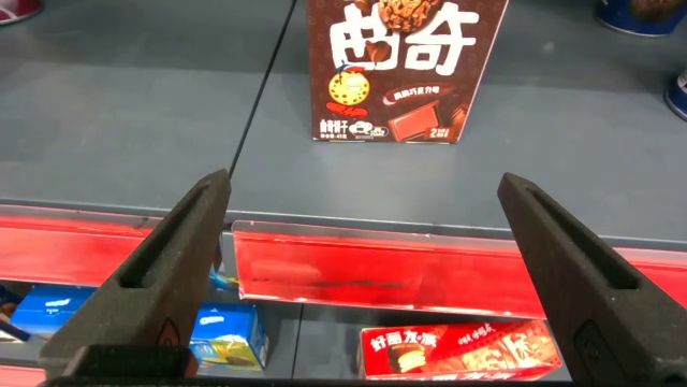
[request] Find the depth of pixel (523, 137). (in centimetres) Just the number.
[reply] 22.2
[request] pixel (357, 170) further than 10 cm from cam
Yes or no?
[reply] Yes
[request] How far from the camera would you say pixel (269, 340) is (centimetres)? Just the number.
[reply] 53.3
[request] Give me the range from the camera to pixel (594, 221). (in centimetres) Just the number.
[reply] 18.3
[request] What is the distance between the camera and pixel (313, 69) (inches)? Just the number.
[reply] 7.0
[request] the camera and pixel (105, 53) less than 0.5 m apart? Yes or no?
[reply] Yes
